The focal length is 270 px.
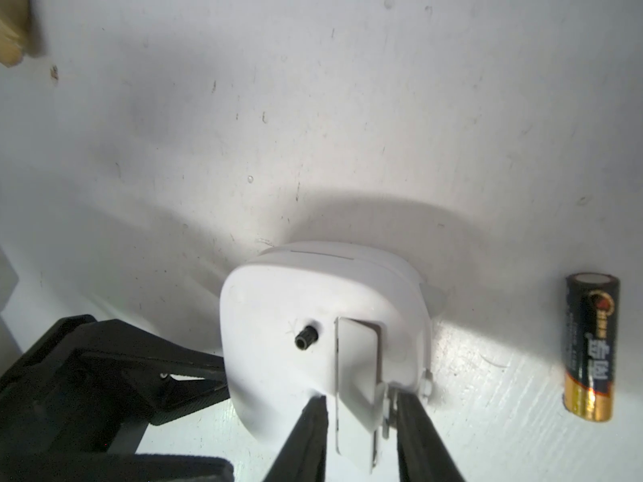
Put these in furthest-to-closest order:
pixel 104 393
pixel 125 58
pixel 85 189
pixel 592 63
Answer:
pixel 85 189, pixel 125 58, pixel 104 393, pixel 592 63

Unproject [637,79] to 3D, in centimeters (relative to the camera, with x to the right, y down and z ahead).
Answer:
(9.6, -4.6, 7.6)

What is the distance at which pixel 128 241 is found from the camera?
0.210 meters

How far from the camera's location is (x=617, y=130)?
0.260 feet

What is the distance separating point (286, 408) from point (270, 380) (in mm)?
14

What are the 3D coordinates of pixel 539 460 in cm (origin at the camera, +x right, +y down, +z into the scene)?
(9.6, 9.1, 10.7)

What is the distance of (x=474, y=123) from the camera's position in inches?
3.82

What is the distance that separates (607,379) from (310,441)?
0.339ft

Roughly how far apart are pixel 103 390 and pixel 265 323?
11.0 centimetres

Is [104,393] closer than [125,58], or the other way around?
[104,393]

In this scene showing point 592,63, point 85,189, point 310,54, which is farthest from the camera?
point 85,189

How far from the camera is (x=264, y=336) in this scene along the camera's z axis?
0.381 ft

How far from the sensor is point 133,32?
169 millimetres

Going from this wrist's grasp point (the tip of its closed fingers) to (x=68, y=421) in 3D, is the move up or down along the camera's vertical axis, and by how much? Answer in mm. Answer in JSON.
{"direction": "down", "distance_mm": 25}

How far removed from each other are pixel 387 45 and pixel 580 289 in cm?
11.0

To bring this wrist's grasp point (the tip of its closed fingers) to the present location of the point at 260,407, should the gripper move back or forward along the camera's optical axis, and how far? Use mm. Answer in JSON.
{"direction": "forward", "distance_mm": 34}

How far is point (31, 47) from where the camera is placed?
0.704 ft

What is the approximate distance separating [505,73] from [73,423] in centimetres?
23.3

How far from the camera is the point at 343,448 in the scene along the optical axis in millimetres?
107

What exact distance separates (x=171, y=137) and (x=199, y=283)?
0.279ft

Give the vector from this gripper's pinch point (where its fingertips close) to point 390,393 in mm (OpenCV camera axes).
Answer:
(16, -2, 2)

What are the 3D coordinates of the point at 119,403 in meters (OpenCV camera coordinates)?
(-0.114, 0.086, 0.159)

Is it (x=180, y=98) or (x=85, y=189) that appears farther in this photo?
(x=85, y=189)

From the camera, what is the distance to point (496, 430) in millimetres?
113

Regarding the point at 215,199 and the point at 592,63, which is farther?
the point at 215,199

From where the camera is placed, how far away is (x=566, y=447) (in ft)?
0.332

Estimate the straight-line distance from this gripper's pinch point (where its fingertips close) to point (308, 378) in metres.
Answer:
0.021
